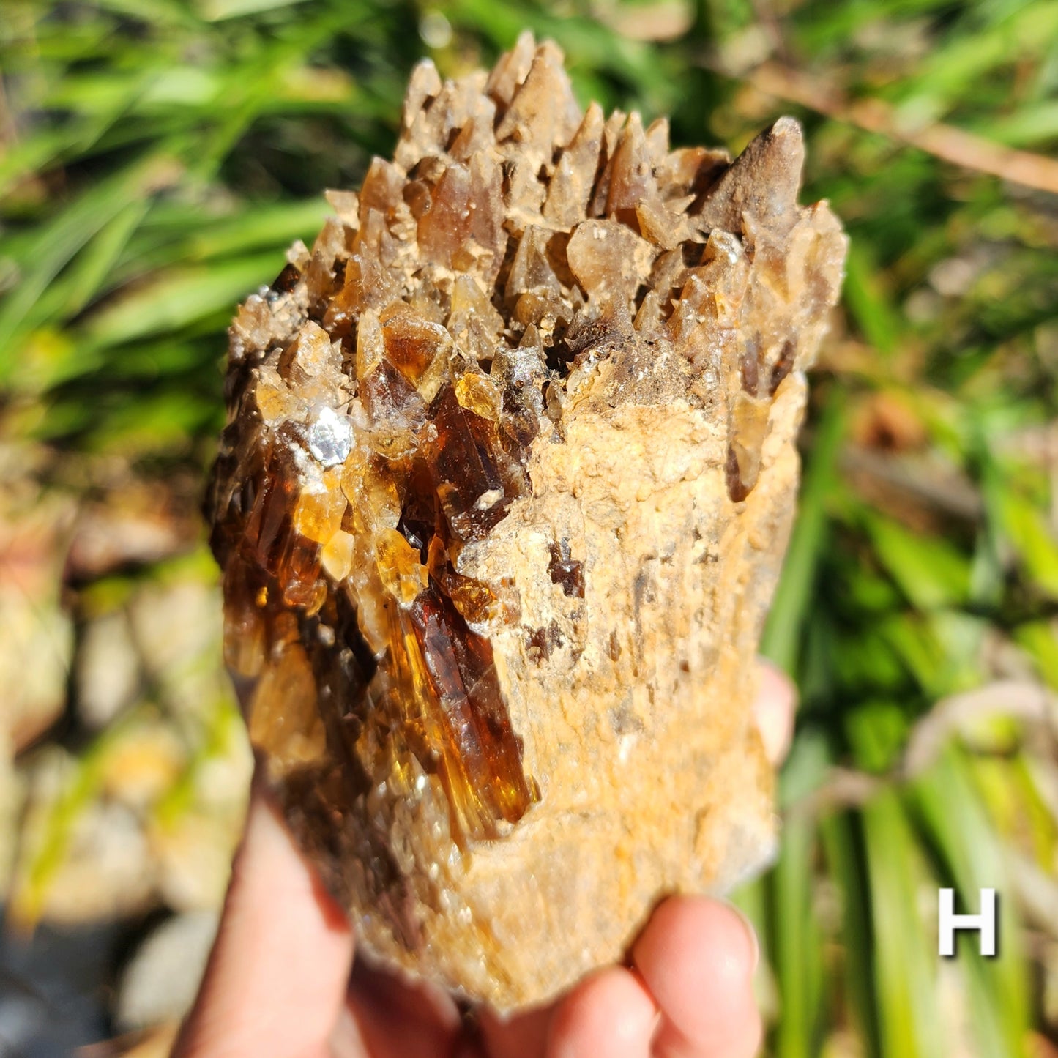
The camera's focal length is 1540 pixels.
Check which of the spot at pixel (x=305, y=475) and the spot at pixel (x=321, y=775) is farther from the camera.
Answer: Of the spot at pixel (x=305, y=475) and the spot at pixel (x=321, y=775), the more remote from the camera is the spot at pixel (x=321, y=775).
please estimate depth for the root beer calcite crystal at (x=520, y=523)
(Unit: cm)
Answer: Looking through the camera, the root beer calcite crystal at (x=520, y=523) is about 18.8 centimeters away.
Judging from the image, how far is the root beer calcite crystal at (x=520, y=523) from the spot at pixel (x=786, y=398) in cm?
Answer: The distance separating the root beer calcite crystal at (x=520, y=523) and the spot at pixel (x=786, y=398) is roughly 4.2 centimeters.
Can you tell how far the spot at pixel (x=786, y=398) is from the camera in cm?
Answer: In camera coordinates, the spot at pixel (x=786, y=398) has a depth of 20.3 centimeters.
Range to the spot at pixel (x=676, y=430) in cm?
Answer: In this image, the depth of the spot at pixel (x=676, y=430) is roughly 19.2 centimeters.
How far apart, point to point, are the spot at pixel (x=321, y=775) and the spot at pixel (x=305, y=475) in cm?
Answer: The spot at pixel (x=321, y=775) and the spot at pixel (x=305, y=475) sit about 4.9 centimeters from each other.
